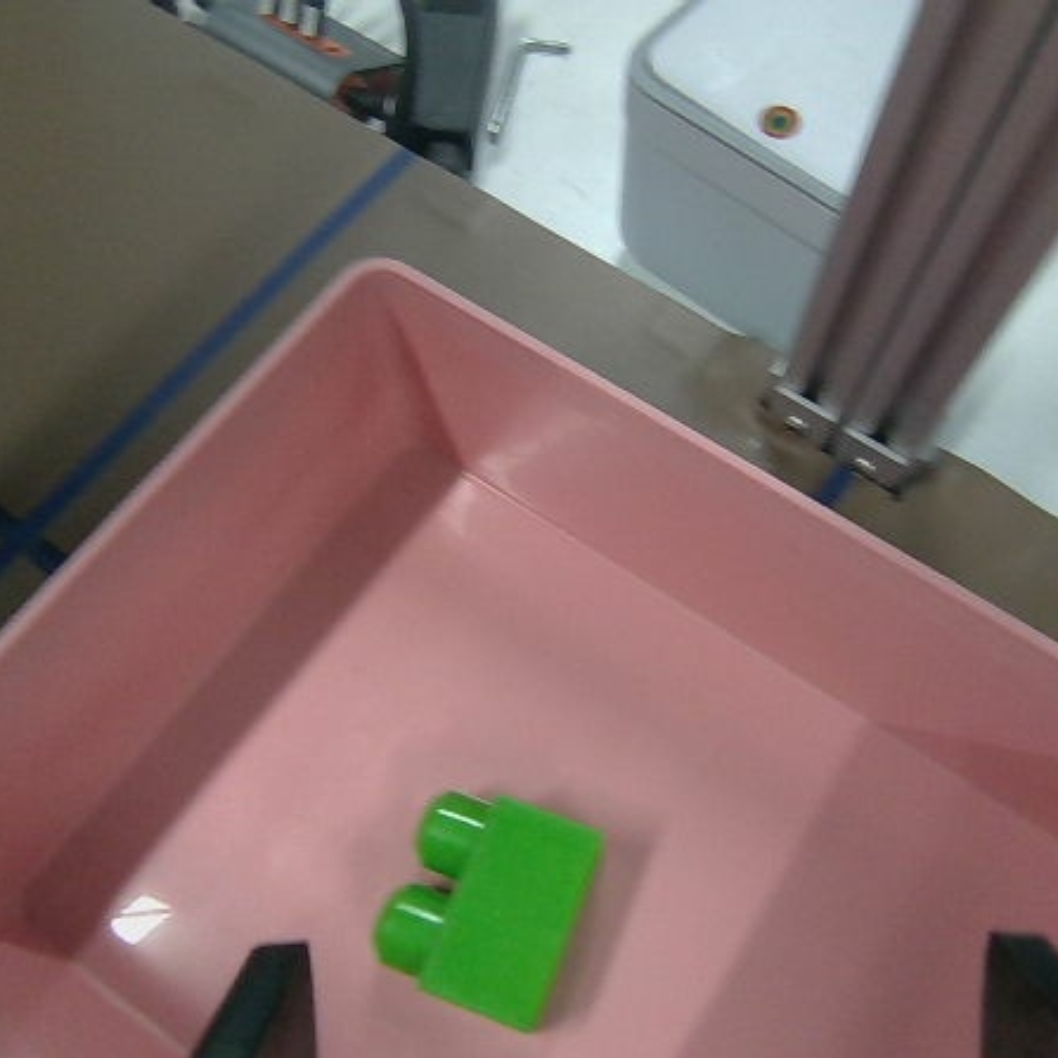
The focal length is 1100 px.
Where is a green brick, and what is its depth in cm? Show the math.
Pixel: (491, 907)
Endpoints: (448, 1003), (528, 803)
Span in the image = √((528 - 448)² + (1003 - 803)²) = 215 px
Physical span ≈ 6.4 cm
Distance = focal length · physical span / span in the image = 1100 · 6.4 / 215 = 32.7 cm
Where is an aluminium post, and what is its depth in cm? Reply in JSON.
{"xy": [983, 214], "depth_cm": 30.1}
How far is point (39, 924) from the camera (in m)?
0.369
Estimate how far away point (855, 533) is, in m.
0.315
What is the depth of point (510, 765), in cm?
39.2
